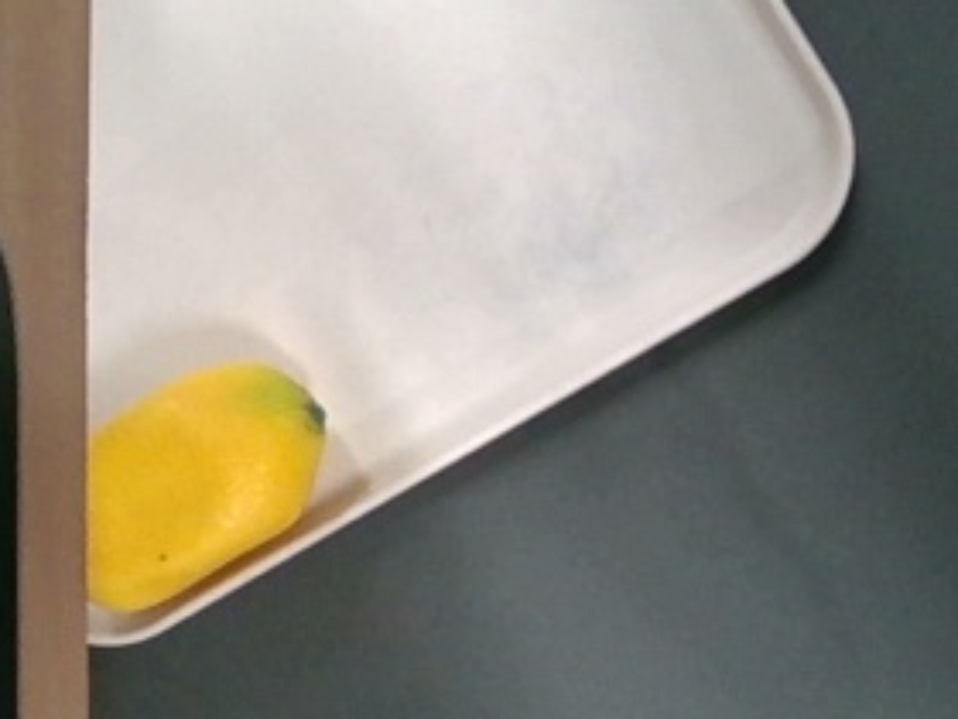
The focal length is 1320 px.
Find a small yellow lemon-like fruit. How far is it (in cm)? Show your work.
Location: (203, 470)
Edge pixels: (144, 401), (238, 556)
Span in pixels = sqrt((238 - 144)**2 + (556 - 401)**2) = 181 px
Actual span ~ 4.7 cm
Depth = focal length * actual span / span in pixels = 1320 * 4.7 / 181 = 34.3 cm
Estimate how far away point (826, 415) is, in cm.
35.6
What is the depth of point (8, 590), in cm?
11.7
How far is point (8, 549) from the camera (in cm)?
11.7
